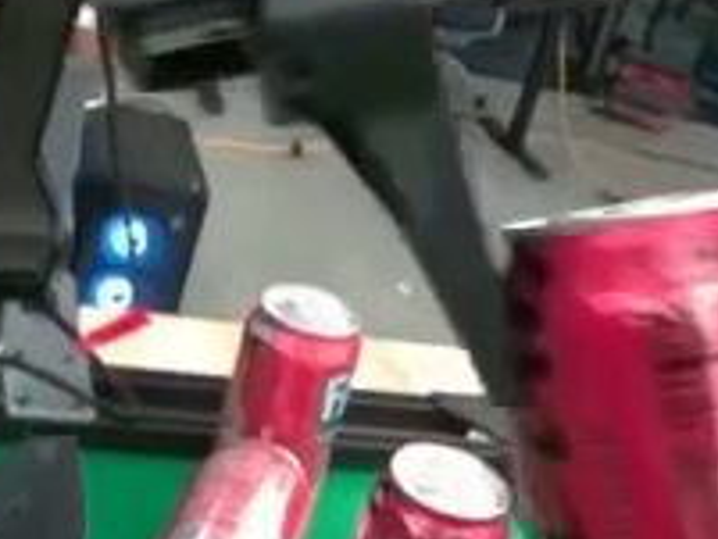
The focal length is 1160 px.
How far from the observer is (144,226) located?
2203 millimetres

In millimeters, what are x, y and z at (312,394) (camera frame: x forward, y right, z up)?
(616, -24, -66)

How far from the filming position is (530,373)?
20.5 cm

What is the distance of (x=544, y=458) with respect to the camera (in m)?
0.207

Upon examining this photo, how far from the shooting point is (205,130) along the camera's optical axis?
3794mm

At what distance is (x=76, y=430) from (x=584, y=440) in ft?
1.652

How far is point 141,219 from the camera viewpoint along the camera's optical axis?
7.213 ft

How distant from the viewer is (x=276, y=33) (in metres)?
0.193

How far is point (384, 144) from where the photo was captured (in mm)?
203

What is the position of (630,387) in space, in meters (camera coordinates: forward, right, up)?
(0.194, 0.046, -0.020)

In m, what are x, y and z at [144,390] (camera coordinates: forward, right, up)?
(0.714, -0.130, -0.074)

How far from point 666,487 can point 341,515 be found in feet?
1.629

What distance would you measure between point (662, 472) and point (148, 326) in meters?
0.621

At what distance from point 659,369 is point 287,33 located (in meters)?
0.083

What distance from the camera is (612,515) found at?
0.655ft

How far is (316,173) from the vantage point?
3.870 metres
